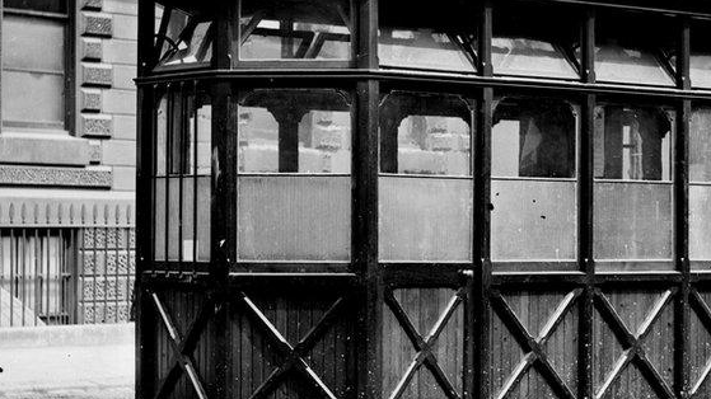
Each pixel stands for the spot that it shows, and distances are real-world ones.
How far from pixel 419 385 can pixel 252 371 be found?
1.06 metres

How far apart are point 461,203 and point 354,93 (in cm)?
109

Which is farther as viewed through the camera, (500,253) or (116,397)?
(116,397)

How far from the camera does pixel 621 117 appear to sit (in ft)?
41.1

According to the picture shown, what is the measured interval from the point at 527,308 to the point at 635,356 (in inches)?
39.3

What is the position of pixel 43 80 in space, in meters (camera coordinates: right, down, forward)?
(-3.76, -1.44, 22.06)

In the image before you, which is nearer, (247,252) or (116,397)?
(247,252)

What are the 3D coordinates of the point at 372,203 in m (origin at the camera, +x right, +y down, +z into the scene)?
(0.10, 0.03, 11.30)

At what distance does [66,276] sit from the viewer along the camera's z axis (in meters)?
21.2

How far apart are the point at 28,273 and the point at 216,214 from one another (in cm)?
990

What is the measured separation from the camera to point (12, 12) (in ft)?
70.9

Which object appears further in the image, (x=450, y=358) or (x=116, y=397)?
(x=116, y=397)

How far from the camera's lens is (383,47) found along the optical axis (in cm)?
1137

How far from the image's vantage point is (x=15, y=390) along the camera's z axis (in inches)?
672

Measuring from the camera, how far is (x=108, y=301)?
70.6 feet

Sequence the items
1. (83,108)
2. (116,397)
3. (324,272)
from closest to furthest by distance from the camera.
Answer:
1. (324,272)
2. (116,397)
3. (83,108)

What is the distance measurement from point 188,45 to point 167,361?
2060 millimetres

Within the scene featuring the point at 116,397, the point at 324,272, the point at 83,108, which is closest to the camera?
the point at 324,272

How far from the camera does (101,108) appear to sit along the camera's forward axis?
22.5 metres

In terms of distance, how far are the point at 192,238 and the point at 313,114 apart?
113cm

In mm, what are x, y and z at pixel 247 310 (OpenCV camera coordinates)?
(-668, 689, 11282)

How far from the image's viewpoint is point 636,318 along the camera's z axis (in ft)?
41.0

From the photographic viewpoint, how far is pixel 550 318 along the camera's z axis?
12.1 meters
